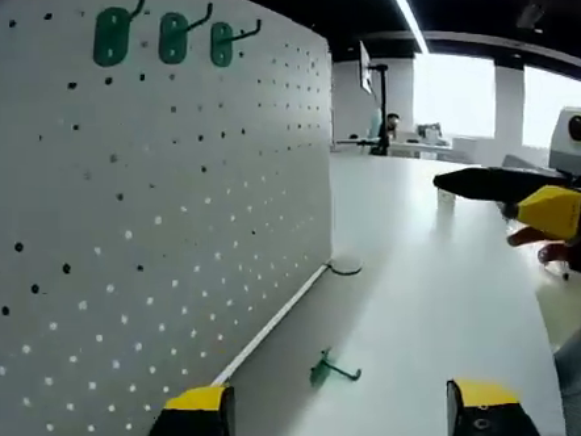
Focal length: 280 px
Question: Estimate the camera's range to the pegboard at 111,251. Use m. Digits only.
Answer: 0.154

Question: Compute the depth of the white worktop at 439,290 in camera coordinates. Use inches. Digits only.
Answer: 14.0

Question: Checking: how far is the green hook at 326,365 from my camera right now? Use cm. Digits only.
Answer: 25.2

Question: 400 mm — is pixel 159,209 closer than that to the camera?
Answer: Yep.

